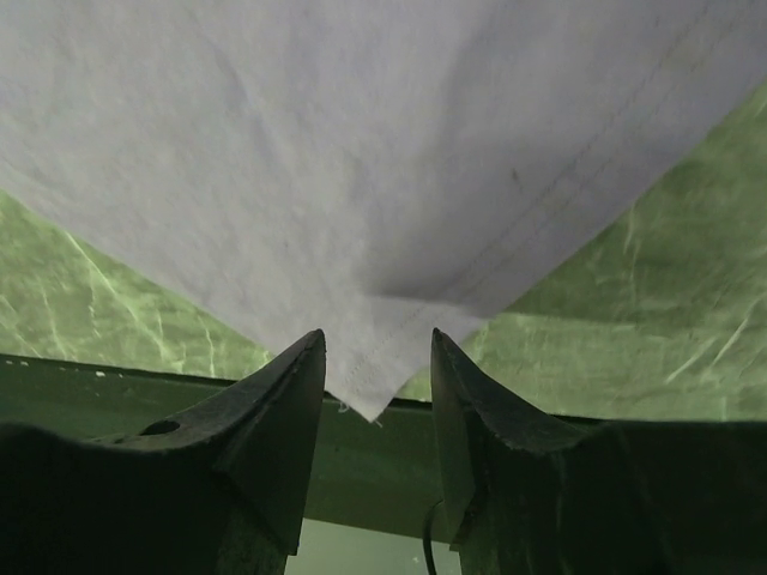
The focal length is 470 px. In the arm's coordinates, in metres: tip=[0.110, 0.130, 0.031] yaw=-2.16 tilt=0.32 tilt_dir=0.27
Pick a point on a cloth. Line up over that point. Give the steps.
Cloth: pixel (366, 170)
Going straight down, the gripper lands at: (395, 296)
Gap right in the picture ≈ -0.009 m
Gap up in the picture ≈ 0.047 m
Picture right, in the arm's axes = (cos(yaw), sin(yaw)) = (cos(-2.16), sin(-2.16)) = (-0.556, -0.831)
Picture up, in the arm's axes = (-sin(yaw), cos(yaw)) = (0.831, -0.556)
Move = gap right * picture right + gap up * picture up = -0.009 * (-0.556, -0.831) + 0.047 * (0.831, -0.556) = (0.044, -0.019) m
Target = tip + move = (0.110, 0.130) + (0.044, -0.019) = (0.154, 0.111) m
Length of the move = sqrt(0.044^2 + (-0.019)^2) = 0.048 m
Lined up to begin with (within 0.02 m)? 0.048 >= 0.02, so no
